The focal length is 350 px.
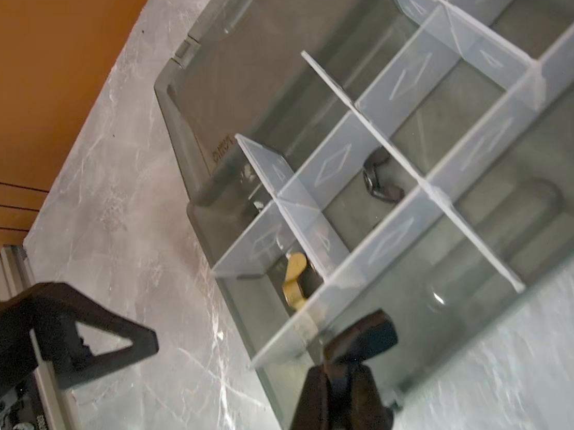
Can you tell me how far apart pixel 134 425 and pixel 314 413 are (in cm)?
35.7

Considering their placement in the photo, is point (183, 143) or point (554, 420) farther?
point (183, 143)

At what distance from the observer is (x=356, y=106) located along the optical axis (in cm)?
19.8

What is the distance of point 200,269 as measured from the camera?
349 millimetres

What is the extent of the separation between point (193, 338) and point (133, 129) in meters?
0.262

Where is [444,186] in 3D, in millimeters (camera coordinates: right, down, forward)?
(86, -15, 179)

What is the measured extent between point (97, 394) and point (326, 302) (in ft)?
1.062

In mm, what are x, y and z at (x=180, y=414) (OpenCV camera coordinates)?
(-88, 160, 335)

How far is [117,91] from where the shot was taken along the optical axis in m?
0.504

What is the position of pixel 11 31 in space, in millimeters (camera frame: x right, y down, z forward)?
(-340, -219, 480)

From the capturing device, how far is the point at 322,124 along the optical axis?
27.9 cm

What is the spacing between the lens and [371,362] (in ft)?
0.754

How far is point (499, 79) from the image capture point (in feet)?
0.622

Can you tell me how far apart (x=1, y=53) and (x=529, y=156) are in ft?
1.994

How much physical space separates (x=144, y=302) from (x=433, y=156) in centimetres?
31.8

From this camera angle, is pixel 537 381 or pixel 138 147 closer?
pixel 537 381

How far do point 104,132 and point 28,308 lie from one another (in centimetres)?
31.6

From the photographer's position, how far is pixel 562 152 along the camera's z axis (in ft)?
0.570

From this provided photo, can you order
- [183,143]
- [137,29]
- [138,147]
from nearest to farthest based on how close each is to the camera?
[183,143] < [138,147] < [137,29]

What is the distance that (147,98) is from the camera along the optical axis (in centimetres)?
45.5

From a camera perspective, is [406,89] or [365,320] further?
[406,89]

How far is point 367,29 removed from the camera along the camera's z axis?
0.246 meters

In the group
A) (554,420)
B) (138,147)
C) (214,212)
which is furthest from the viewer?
(138,147)
